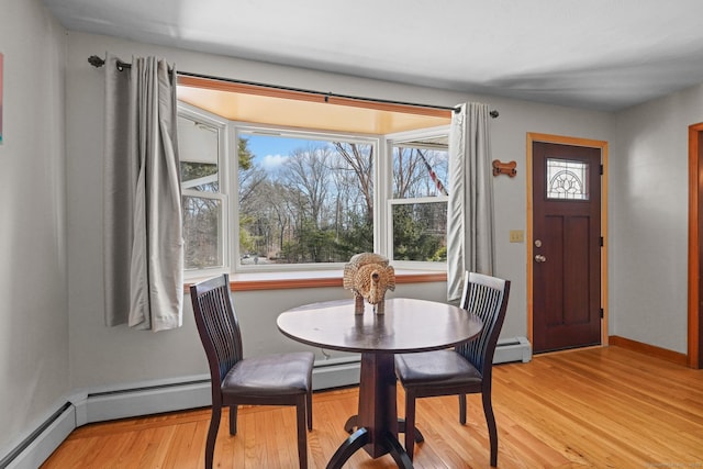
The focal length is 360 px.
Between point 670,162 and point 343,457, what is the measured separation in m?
3.59

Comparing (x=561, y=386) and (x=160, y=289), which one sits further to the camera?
(x=561, y=386)

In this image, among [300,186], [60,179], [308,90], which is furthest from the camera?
[300,186]

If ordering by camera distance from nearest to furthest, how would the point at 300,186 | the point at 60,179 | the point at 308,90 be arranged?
the point at 60,179, the point at 308,90, the point at 300,186

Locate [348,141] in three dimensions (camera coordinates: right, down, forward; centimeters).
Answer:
(-2, -84, 321)

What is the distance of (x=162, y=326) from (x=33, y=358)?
0.57m

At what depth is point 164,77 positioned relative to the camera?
2.13 meters

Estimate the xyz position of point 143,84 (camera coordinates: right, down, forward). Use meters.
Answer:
(-1.21, -0.88, 2.09)

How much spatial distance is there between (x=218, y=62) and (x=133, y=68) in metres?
0.53

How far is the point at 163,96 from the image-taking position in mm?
2129

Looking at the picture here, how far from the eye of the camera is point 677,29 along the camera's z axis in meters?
2.08

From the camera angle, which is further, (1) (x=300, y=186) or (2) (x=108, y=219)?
(1) (x=300, y=186)

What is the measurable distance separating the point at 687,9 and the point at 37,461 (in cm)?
401

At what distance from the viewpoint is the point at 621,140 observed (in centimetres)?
354

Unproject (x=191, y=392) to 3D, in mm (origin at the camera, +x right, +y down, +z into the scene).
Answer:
(-1029, 1018, 2305)

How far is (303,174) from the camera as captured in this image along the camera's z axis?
3109mm

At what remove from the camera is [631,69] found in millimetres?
2623

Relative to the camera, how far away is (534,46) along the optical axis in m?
2.29

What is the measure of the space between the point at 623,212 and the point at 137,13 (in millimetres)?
4258

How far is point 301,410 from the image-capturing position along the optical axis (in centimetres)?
158

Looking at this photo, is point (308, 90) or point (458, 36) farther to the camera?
point (308, 90)

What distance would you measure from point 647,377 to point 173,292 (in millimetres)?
3523

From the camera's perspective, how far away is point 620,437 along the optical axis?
197 centimetres
